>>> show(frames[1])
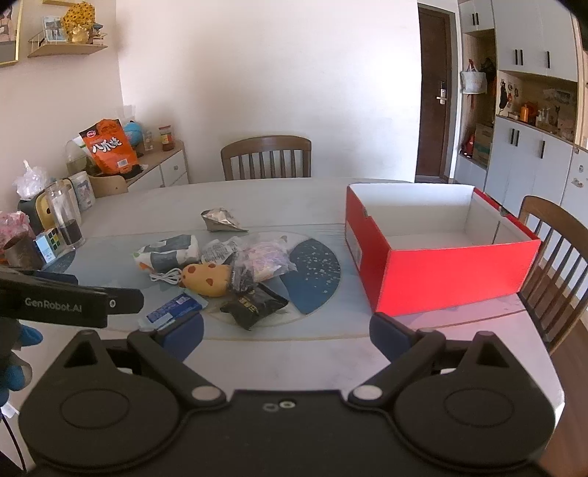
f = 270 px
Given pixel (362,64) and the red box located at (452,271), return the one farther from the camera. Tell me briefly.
Probably pixel (362,64).
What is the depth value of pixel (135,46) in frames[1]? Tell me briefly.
That's 97.6 centimeters.
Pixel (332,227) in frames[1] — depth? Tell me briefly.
Maybe 53.6 centimeters.
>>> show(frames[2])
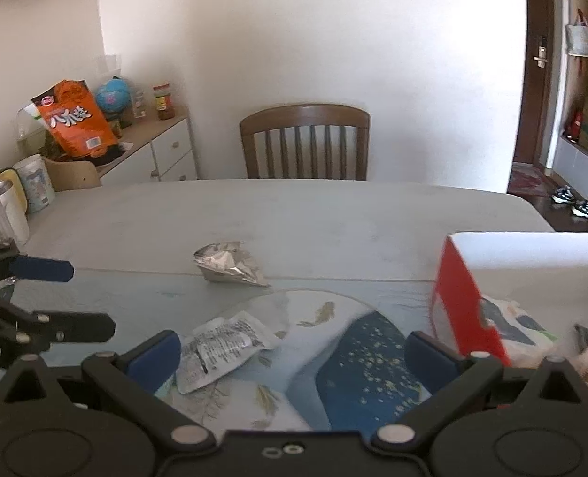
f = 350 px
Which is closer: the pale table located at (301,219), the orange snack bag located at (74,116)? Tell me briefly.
The pale table, it seems.
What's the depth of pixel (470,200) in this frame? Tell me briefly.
Looks like 57.8 centimeters.
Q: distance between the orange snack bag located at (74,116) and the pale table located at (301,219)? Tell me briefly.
62.8 centimeters
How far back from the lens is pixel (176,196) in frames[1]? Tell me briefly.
73.7 centimeters from the camera.
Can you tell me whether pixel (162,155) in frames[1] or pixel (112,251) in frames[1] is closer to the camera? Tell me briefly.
Pixel (112,251) in frames[1] is closest.
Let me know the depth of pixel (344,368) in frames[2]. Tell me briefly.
Approximately 31.5 centimeters.
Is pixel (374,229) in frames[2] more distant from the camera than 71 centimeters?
No
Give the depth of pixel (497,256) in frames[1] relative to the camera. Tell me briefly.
Maybe 28.1 centimeters.
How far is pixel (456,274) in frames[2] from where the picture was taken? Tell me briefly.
Roughly 28.0 centimeters.
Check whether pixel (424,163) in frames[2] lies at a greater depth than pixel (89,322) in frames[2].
Yes
